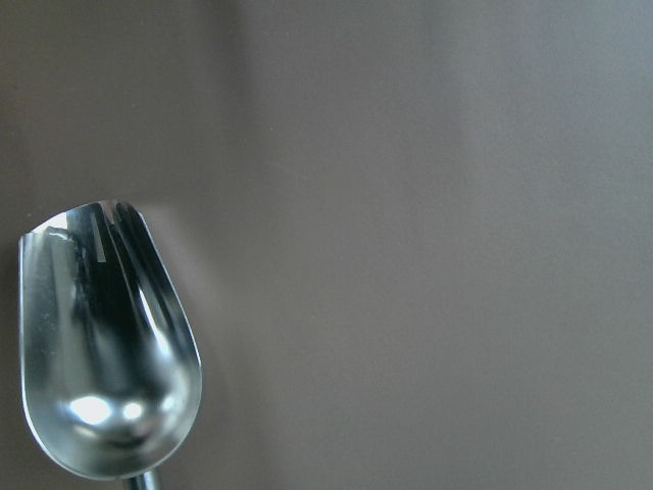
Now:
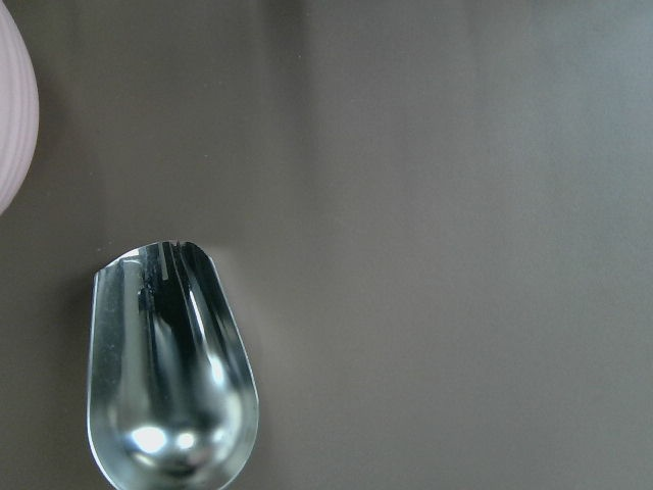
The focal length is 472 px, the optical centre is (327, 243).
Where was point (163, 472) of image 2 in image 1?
[109, 443]
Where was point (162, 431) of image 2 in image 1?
[106, 402]
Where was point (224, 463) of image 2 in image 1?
[175, 431]
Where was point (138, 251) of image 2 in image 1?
[68, 214]
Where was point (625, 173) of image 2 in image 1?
[595, 97]
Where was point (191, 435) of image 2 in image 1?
[138, 405]
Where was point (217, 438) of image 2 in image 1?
[167, 406]
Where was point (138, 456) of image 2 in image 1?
[80, 429]
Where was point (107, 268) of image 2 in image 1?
[34, 233]
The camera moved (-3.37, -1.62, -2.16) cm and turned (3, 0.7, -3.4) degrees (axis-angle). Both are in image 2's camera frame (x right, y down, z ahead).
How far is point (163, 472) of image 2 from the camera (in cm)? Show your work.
Same point in image 1: (109, 443)
Lens distortion: small
With the camera's turn undone = (109, 443) rotated by (-3, -0.7, 3.4) degrees = (84, 460)
Disparity in x = 84 - 163 = -79 px
Pixels from centre = 84 - 327 = -243 px
Depth = (focal length * move right - pixels from centre * move ahead) / disparity = (472 * (-3.37) - (-243) * (-2.16)) / (-79) = (-1590.64 - 524.88) / (-79) = -2115.52 / (-79) = 26.8 cm
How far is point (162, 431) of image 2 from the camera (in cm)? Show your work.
Same point in image 1: (106, 402)
Lens distortion: small
With the camera's turn undone = (106, 402) rotated by (-3, -0.7, 3.4) degrees = (85, 417)
Disparity in x = 85 - 162 = -77 px
Pixels from centre = 85 - 327 = -242 px
Depth = (focal length * move right - pixels from centre * move ahead) / disparity = (472 * (-3.37) - (-242) * (-2.16)) / (-77) = (-1590.64 - 522.72) / (-77) = -2113.36 / (-77) = 27.4 cm
